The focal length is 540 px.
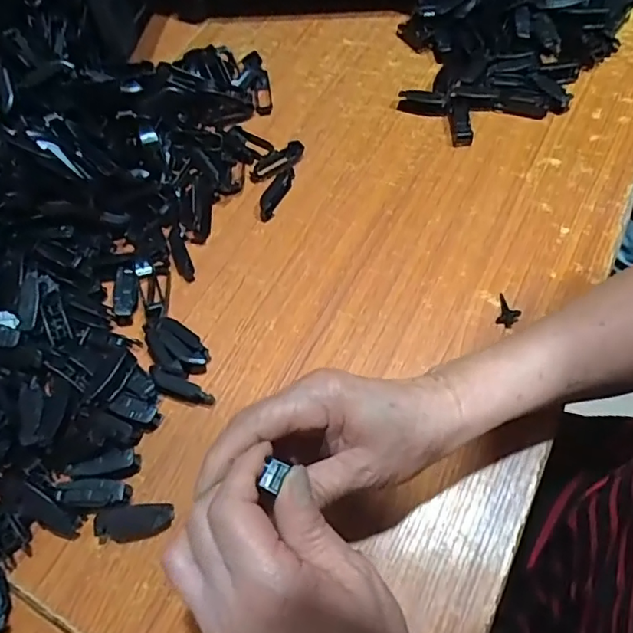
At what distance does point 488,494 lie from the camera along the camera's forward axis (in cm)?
35.4

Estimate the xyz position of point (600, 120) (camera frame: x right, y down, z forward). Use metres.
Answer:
(0.259, -0.178, 0.495)

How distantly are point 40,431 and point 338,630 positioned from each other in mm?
253

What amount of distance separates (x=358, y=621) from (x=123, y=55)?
0.504 metres

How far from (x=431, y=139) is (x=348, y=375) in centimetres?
31.1

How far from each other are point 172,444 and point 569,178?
394mm

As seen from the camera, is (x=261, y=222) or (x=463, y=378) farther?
(x=261, y=222)

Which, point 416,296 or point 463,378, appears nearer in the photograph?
point 463,378

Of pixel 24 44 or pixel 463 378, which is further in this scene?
pixel 24 44

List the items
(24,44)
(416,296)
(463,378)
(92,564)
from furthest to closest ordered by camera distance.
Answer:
(24,44) → (416,296) → (92,564) → (463,378)

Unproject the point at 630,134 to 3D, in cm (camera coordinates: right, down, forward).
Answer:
(27.8, -16.1, 48.1)

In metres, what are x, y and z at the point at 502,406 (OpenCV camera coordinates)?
(0.104, 0.050, 0.305)

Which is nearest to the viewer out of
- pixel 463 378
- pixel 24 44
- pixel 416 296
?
pixel 463 378

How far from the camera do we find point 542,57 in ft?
1.718

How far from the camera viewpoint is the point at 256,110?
55.6 cm

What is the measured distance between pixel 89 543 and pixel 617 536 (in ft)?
1.060

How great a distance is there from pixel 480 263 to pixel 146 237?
0.283 meters

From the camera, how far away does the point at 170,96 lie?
53.0cm

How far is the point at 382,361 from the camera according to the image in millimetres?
410

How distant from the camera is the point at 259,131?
1.789 ft

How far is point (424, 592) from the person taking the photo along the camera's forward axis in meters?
0.333

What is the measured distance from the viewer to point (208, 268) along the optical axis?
0.472 m

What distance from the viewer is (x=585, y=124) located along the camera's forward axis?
49.7 centimetres
